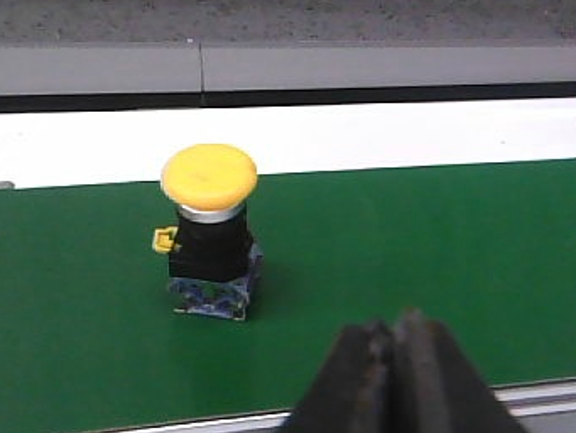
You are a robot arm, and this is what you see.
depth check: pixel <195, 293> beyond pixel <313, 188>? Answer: no
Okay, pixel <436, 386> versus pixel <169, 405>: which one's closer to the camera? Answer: pixel <436, 386>
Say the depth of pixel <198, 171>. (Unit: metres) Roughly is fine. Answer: about 0.34 meters
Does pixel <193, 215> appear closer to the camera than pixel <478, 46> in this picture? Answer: yes
